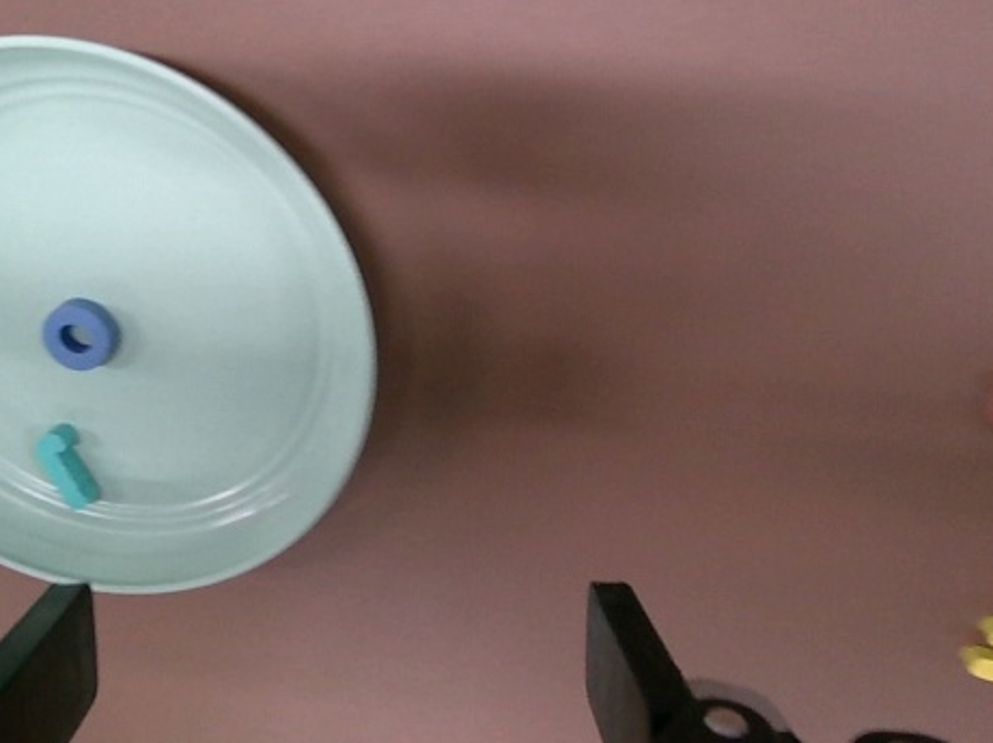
how far do the fingers have to go forward to get to the green plate at (250, 171)
[cm] -> about 10.9 cm
Give me the side offset to the green plate at (250, 171), measured from the fingertips. [cm] -> 3.6 cm left
Going by the picture from the wrist, should the gripper shift up or shift down to point at the green plate at (250, 171)? -> up
